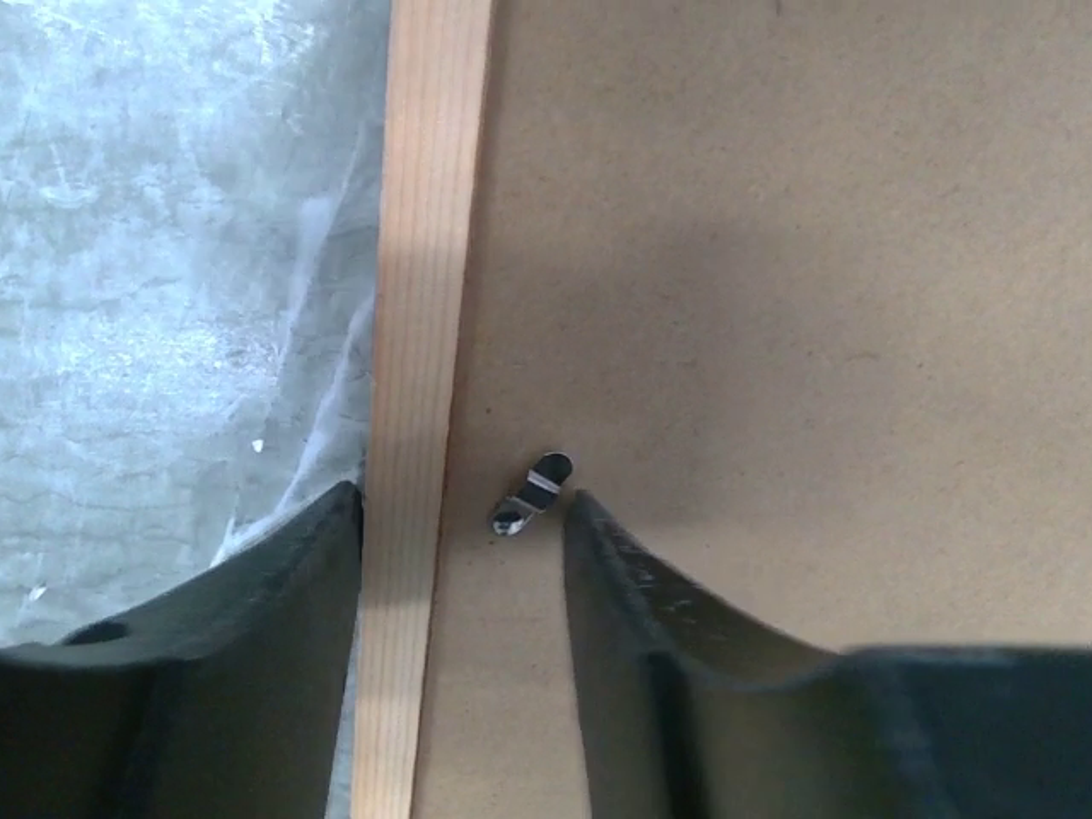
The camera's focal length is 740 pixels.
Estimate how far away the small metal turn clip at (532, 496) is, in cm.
16.5
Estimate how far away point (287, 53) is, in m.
0.12
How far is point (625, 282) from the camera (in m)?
0.14
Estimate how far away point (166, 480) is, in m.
0.15
